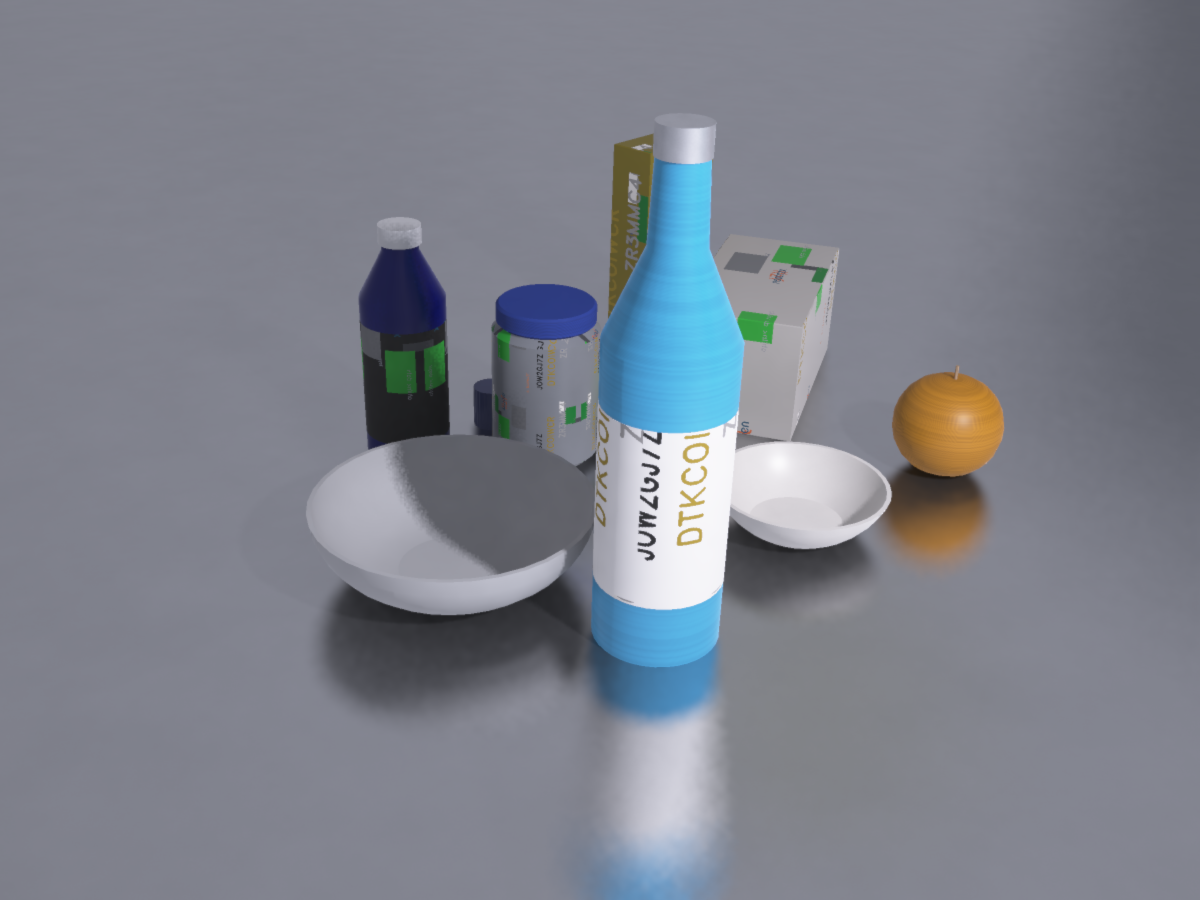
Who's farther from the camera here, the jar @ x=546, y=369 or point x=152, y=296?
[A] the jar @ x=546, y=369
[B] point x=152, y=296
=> [B]
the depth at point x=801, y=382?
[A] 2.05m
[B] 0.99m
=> [B]
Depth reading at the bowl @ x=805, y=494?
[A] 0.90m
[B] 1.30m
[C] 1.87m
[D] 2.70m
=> [A]
